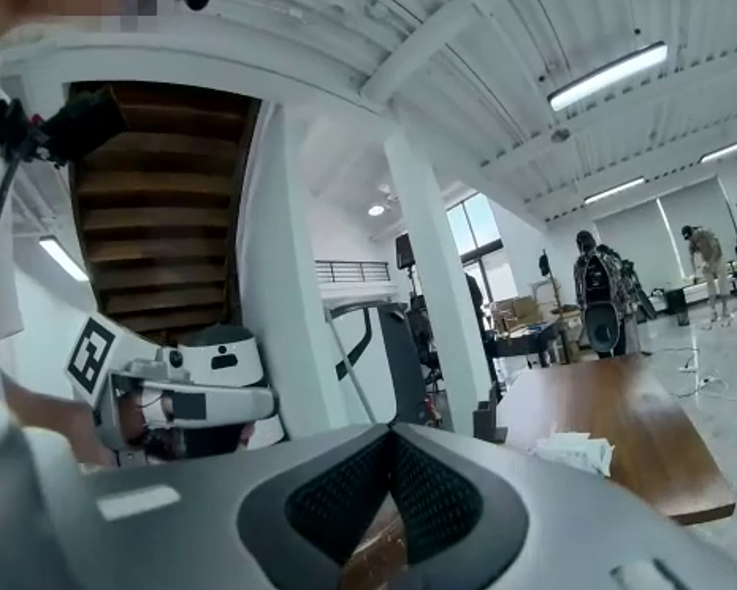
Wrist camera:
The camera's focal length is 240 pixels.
What's the z-distance of the pack at [576, 452] from the camera, in centimetres? Roughly is fine.
=> ~29 cm.
In terms of distance from the camera, does point [465, 130] exceed point [428, 107]?
=> Yes.
depth check: point [219, 160] beyond point [506, 413]?
=> Yes.
Hey, which is nearer the camera, point [267, 135] or point [297, 349]?
=> Point [297, 349].
Distance of point [330, 322] from the lens, in centimetres? Roughly is fine.
=> ~113 cm.
Let me check the distance from point [428, 107] to the pack at [576, 452]. I need it in centimetres. Roughly is fine.
=> ~249 cm.
